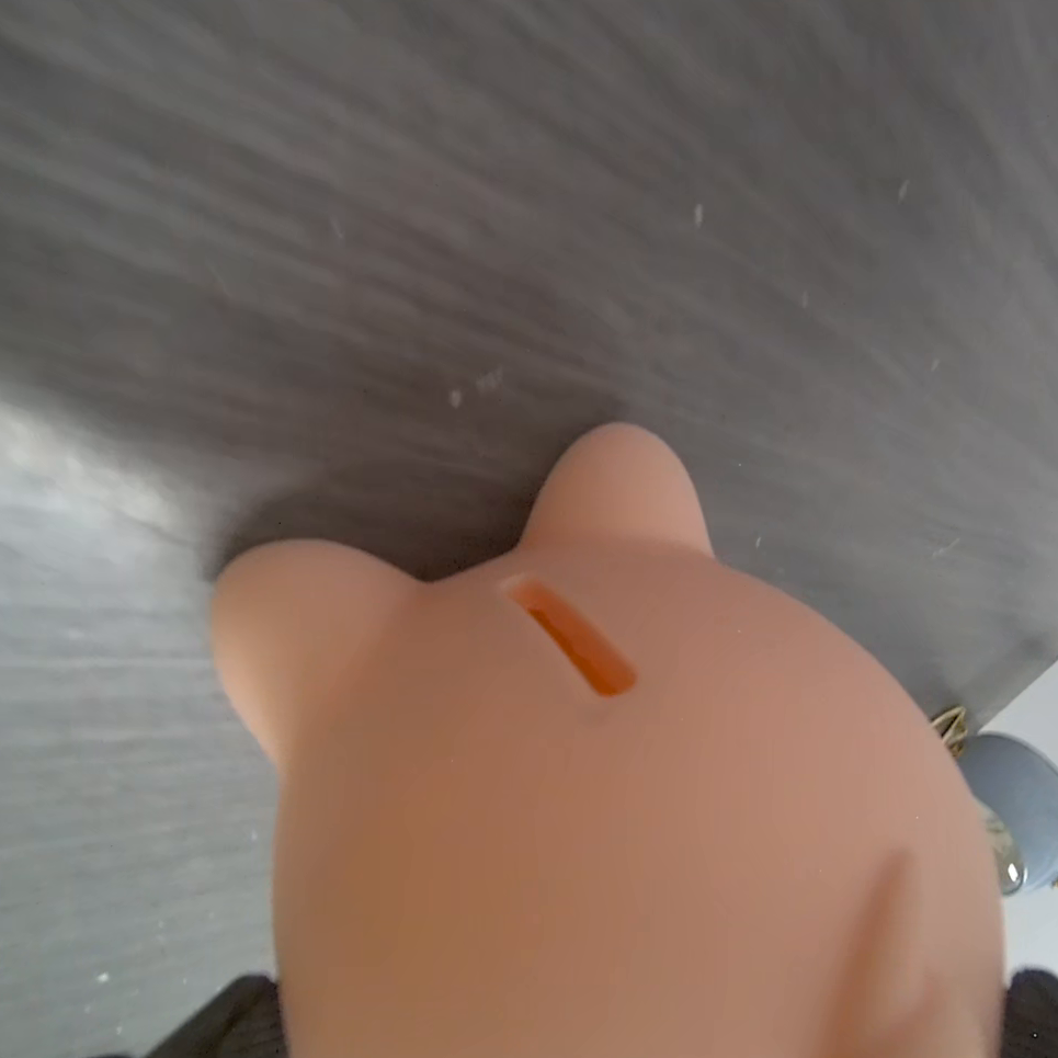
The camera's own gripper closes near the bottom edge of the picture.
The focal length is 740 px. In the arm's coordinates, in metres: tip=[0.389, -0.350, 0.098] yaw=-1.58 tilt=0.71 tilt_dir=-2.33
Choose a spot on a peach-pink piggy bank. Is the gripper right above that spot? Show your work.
Peach-pink piggy bank: at (641, 919)
Going straight down, the gripper lands at: (404, 587)
Gap right in the image ≈ 0.003 m
Gap up in the image ≈ 0.028 m (as if seen from straight overhead; perspective puts the point's pixel below the landing spot)
Image right, in the arm's axes = (cos(yaw), sin(yaw)) = (cos(-1.58), sin(-1.58)) = (-0.009, -1.000)
Image up, in the arm's axes = (-sin(yaw), cos(yaw)) = (1.000, -0.009)
Move = gap right × image right + gap up × image up = 0.003 × (-0.009, -1.000) + 0.028 × (1.000, -0.009) = (0.028, -0.003) m
New position = tip + move = (0.389, -0.350) + (0.028, -0.003) = (0.417, -0.353) m
Distance to move = √(0.028² + (-0.003)²) = 0.028 m
Lined up (within 0.02 m)? 0.028 ≥ 0.02, so no
